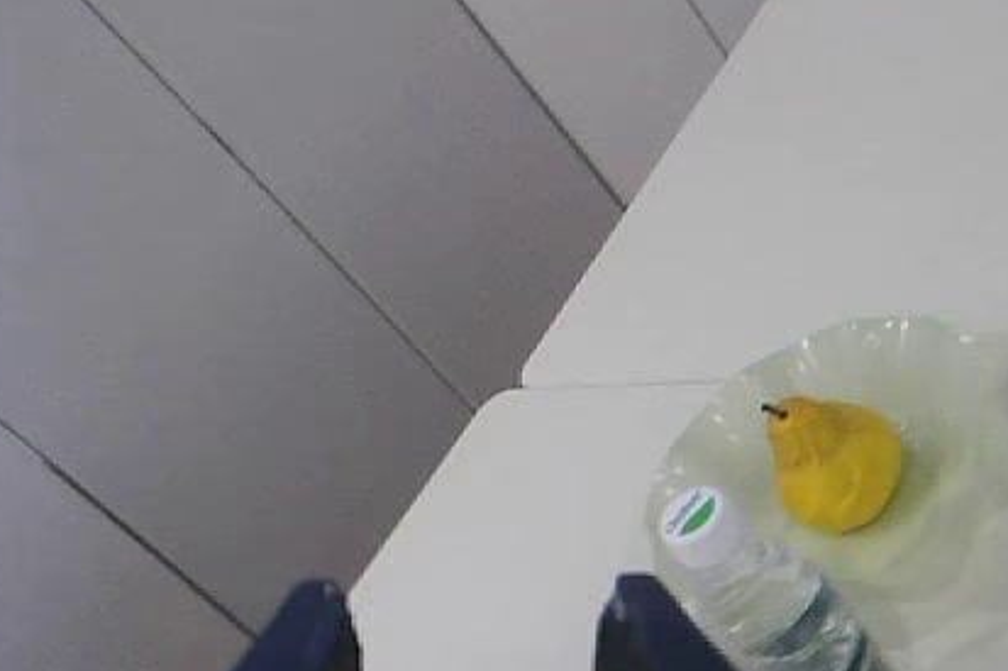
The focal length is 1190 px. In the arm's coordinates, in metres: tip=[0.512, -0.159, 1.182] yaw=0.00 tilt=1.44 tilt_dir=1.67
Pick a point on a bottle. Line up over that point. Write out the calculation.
Bottle: pixel (767, 608)
Spot straight below the gripper: below the image
Error right in the image ≈ -0.052 m
Error up in the image ≈ 0.271 m
Image right, in the arm's axes = (cos(yaw), sin(yaw)) = (cos(0.00), sin(0.00)) = (1.000, 0.000)
Image up, in the arm's axes = (-sin(yaw), cos(yaw)) = (0.000, 1.000)
Move = error right * image right + error up * image up = -0.052 * (1.000, 0.000) + 0.271 * (0.000, 1.000) = (-0.052, 0.271) m
New position = tip + move = (0.512, -0.159) + (-0.052, 0.271) = (0.460, 0.112) m
Length of the move = sqrt((-0.052)^2 + 0.271^2) = 0.276 m
Lined up before moving (within 0.02 m)? 0.276 >= 0.02, so no
